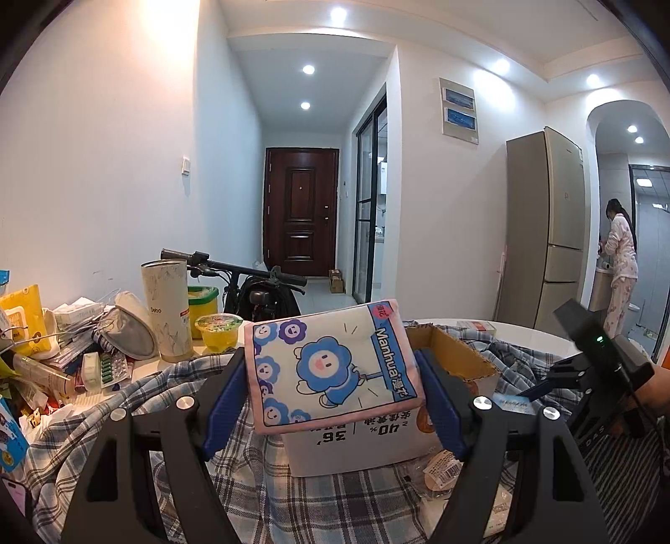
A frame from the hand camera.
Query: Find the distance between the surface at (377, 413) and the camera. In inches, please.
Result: 3.6 in
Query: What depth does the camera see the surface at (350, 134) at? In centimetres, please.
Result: 319.4 cm
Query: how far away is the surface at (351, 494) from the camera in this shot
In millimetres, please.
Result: 174 mm
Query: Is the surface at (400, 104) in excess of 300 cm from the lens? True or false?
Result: false
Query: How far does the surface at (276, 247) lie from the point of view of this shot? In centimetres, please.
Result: 412.4 cm
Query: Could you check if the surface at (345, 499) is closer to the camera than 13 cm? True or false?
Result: false
